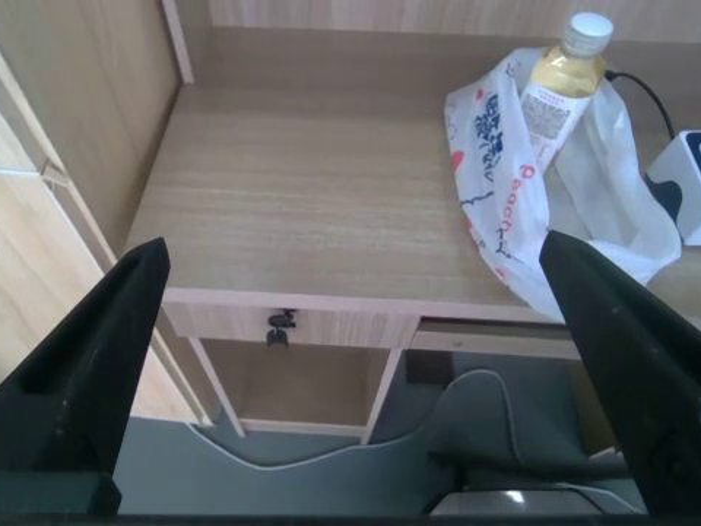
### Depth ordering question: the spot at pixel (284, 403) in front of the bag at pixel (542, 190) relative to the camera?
no

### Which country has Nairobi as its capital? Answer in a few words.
Kenya

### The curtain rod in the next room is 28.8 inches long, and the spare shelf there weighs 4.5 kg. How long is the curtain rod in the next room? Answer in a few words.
28.8 inches

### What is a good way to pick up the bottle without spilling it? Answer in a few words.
Grip its sides and keep it upright.

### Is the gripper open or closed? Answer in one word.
Open

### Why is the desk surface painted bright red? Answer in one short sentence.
The desk surface isn't red; it has a light wood-grain look.

